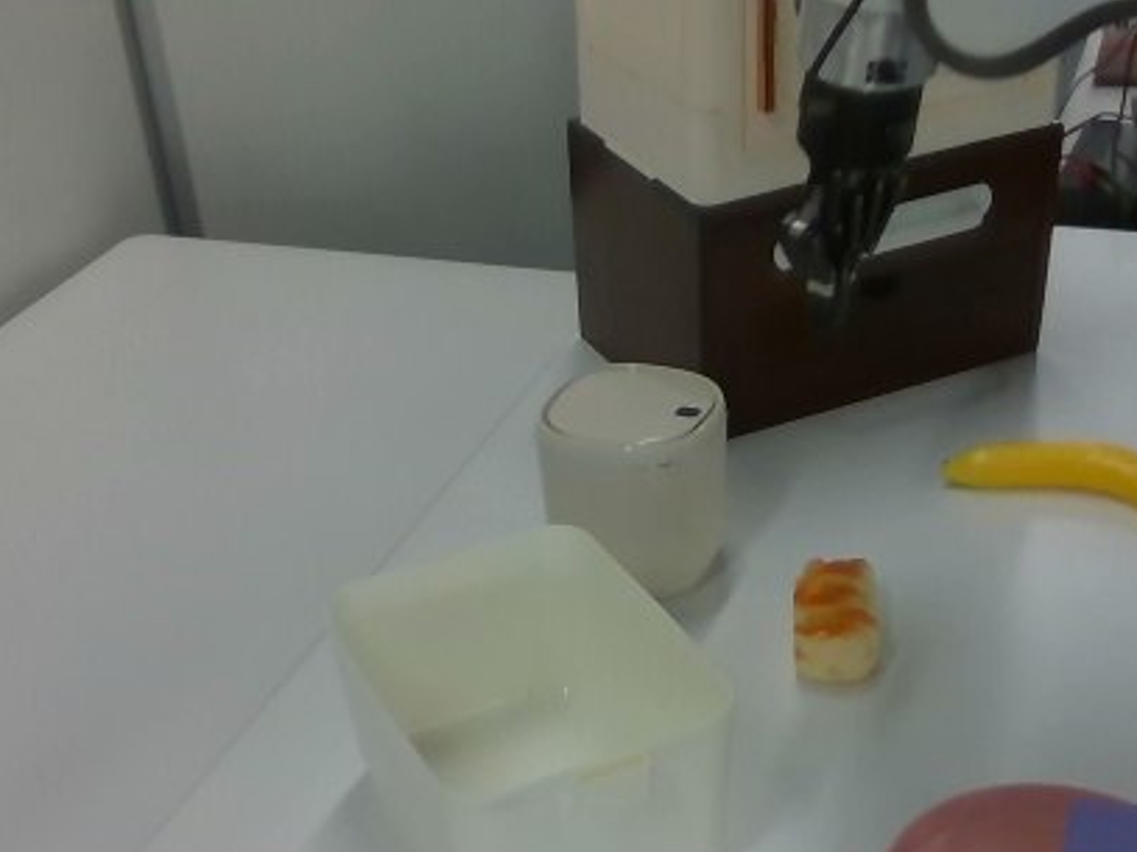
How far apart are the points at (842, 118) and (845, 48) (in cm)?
4.7
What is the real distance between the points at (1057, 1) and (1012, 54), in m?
0.036
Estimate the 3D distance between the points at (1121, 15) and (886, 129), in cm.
20.3
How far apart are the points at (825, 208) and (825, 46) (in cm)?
10.6
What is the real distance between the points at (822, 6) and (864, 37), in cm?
3.2
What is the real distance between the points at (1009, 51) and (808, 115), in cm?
19.6
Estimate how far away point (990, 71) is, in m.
0.921
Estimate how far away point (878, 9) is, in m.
0.998
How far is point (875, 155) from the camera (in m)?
1.069
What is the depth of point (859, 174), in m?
1.103
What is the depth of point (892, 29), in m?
1.005
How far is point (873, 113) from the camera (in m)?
1.049
